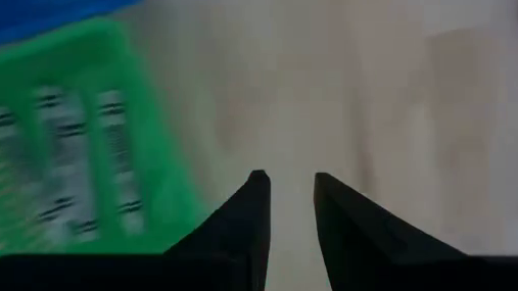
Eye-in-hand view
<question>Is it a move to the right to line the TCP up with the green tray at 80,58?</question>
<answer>no</answer>
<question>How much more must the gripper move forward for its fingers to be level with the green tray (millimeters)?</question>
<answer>66</answer>
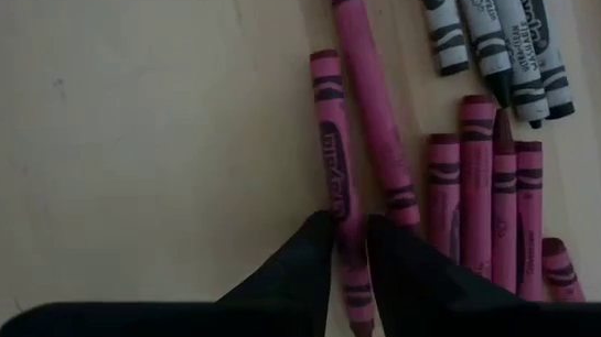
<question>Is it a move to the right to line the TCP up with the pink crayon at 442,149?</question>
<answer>yes</answer>
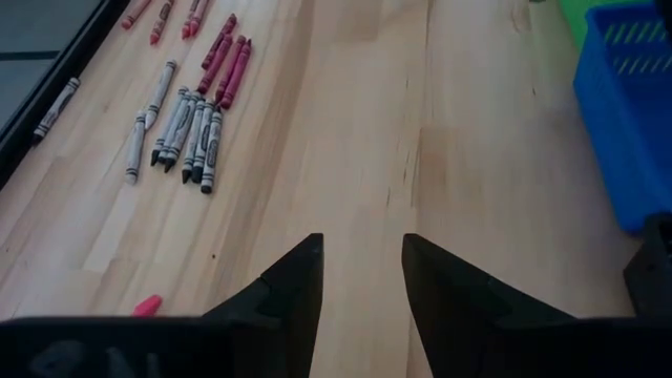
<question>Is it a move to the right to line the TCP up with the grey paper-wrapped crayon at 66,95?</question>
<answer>no</answer>
